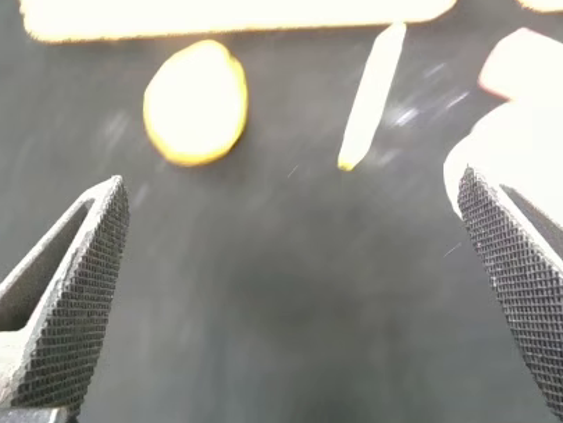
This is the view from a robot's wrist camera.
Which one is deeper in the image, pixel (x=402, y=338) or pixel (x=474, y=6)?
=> pixel (x=474, y=6)
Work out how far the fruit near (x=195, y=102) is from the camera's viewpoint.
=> 30.3 centimeters
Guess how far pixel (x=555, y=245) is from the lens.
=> 9.7 centimeters
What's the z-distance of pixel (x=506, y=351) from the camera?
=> 30.3 centimeters
